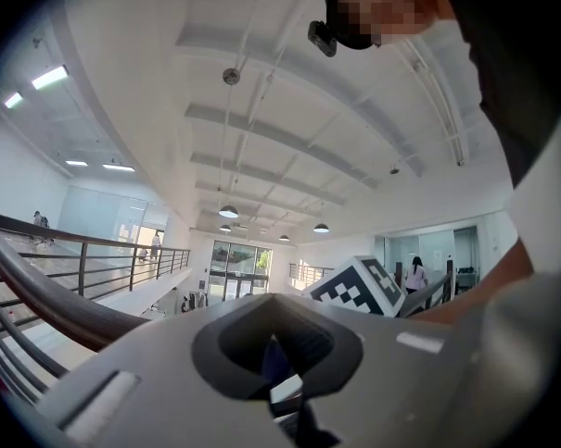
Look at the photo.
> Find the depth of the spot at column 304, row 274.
About 644.4 centimetres from the camera.
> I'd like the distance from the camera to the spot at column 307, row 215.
I'd say 598.1 centimetres.
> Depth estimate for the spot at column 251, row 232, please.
Close to 642.7 centimetres.
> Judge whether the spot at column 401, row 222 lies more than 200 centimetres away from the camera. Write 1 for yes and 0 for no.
1
